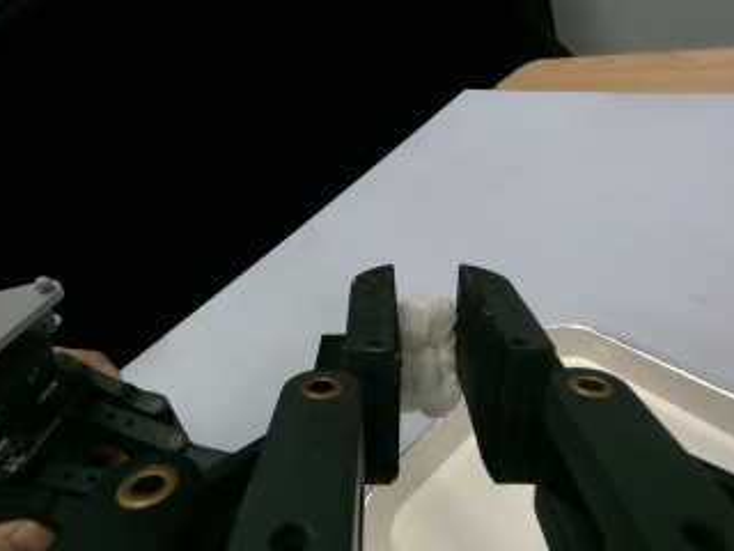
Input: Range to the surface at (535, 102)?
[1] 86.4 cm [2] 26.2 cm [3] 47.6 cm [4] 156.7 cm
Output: 3
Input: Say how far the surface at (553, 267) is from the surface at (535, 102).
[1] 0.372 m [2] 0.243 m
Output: 2
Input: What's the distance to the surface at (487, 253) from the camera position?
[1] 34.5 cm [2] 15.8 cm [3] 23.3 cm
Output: 1
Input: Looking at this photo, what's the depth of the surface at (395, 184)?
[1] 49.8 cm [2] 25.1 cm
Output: 1
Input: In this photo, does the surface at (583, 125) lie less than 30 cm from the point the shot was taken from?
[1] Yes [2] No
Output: 2
